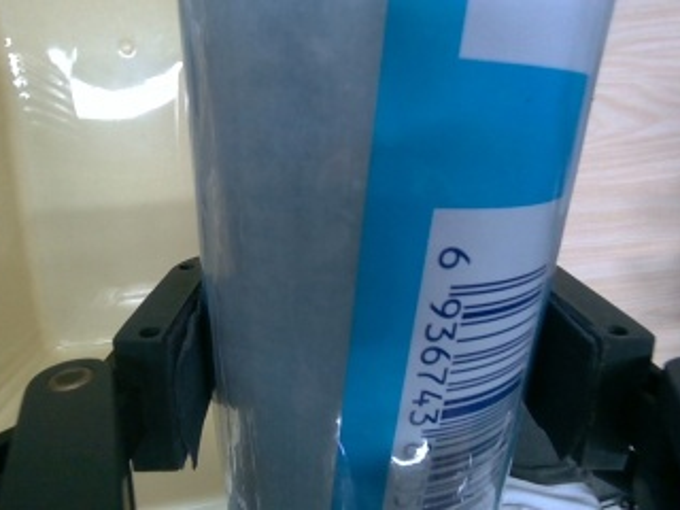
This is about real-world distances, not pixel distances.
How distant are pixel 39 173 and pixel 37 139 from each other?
0.065 feet

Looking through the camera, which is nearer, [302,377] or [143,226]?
[302,377]

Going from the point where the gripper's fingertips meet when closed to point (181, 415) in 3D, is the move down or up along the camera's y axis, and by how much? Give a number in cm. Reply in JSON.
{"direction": "down", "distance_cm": 1.8}

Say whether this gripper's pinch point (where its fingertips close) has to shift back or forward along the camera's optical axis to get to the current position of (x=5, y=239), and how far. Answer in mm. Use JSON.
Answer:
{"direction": "forward", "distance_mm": 135}

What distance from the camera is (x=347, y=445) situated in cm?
6.8

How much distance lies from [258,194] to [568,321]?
55mm

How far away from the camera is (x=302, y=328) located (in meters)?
0.065

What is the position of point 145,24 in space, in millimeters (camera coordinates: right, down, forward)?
(-116, -138, 269)

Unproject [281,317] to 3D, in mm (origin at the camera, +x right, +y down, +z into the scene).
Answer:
(-8, 9, 65)

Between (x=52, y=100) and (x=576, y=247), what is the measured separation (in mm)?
403

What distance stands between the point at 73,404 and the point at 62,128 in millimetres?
263

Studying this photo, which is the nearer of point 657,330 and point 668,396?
point 668,396

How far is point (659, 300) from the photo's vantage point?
0.441 m

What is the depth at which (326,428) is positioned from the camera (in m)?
0.067

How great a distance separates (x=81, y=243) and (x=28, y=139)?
68 millimetres

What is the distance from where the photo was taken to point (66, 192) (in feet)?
0.895

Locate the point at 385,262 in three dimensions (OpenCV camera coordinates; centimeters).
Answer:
(0.6, 0.1, 6.1)

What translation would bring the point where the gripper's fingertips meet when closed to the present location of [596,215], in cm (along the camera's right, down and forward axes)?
(21.2, -4.1, 28.5)

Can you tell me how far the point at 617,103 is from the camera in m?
0.382

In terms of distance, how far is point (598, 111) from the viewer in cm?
37.8

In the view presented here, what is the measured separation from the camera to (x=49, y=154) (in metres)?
0.266

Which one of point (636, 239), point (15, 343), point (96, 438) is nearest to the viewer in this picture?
point (96, 438)

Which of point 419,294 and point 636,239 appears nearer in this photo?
point 419,294

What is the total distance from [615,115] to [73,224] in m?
0.414

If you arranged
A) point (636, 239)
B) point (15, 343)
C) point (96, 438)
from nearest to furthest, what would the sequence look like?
1. point (96, 438)
2. point (15, 343)
3. point (636, 239)

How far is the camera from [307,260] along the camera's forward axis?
62 mm

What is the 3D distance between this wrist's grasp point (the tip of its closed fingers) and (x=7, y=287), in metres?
0.235
